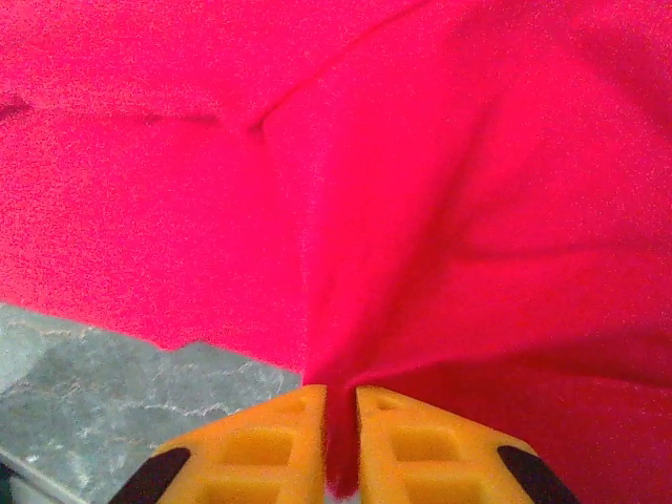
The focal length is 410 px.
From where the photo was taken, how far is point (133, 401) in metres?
0.219

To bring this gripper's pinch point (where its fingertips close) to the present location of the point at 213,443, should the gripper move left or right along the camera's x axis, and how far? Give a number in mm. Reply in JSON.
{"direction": "left", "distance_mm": 21}

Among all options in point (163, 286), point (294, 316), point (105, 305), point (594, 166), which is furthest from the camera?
point (105, 305)

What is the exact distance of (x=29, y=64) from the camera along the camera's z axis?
0.161 m

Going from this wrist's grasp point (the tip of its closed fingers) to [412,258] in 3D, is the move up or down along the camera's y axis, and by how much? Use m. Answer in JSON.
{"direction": "up", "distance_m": 0.033}

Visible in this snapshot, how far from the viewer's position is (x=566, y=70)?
9.4 cm

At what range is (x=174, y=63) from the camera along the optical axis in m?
0.138

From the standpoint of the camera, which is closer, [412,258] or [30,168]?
[412,258]

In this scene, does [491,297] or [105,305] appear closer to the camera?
[491,297]

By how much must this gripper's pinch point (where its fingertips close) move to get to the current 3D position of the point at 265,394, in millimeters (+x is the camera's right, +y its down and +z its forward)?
(-32, 27, 81)

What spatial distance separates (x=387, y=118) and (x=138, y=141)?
0.348 ft

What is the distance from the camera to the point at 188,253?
0.507ft

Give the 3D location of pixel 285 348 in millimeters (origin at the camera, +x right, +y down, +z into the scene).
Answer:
(-20, 36, 148)

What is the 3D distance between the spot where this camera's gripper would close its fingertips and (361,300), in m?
0.025

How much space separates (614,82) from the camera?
0.299ft

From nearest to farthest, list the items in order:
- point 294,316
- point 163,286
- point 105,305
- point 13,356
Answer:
1. point 294,316
2. point 163,286
3. point 105,305
4. point 13,356

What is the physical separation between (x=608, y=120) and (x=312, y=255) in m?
0.077

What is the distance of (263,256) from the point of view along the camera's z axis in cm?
14.1

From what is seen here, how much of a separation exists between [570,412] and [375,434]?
6.8 centimetres

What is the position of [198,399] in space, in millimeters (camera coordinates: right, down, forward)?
(-67, 72, 194)

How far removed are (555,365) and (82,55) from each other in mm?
190

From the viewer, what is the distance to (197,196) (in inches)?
5.84

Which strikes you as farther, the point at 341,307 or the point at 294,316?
the point at 294,316

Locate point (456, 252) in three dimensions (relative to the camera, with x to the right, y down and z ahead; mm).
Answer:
(30, 1, 107)

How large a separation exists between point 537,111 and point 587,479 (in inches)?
3.82

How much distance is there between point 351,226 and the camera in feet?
0.341

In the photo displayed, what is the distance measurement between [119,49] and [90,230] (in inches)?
3.07
